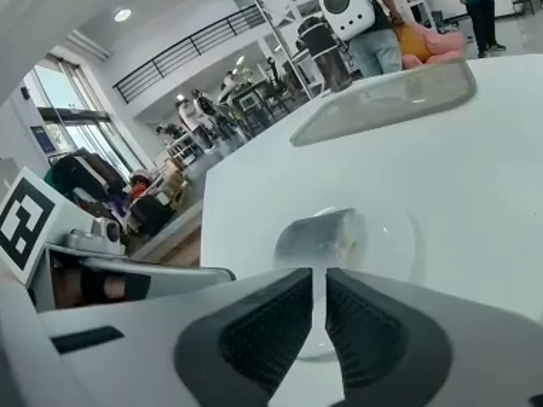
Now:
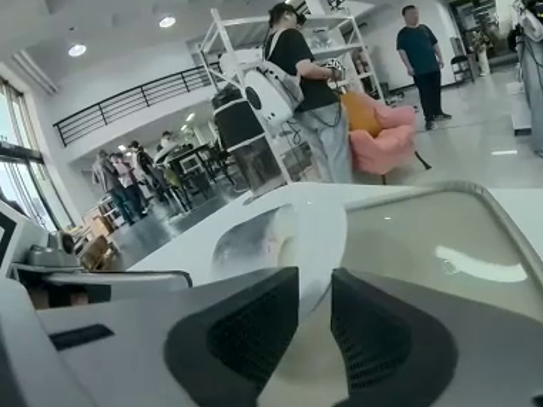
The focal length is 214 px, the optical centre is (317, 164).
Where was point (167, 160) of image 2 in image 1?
[230, 98]
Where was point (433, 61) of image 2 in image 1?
out of view
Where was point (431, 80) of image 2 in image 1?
[484, 8]
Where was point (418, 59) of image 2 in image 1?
out of view
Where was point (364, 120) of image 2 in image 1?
[412, 45]
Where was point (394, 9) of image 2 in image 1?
out of view
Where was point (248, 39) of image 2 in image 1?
out of view
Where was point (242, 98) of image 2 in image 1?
[320, 24]
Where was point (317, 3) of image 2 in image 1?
out of view
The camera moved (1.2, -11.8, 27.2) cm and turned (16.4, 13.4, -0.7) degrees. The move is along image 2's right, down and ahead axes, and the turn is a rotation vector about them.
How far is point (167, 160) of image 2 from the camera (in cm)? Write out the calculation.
Same point in image 1: (230, 98)
Lens distortion: too large to triangulate
Depth by eye ≈ 272.6 cm
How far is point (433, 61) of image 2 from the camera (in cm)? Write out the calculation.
Same point in image 1: out of view, so can't triangulate
Depth by eye ≈ 259.5 cm
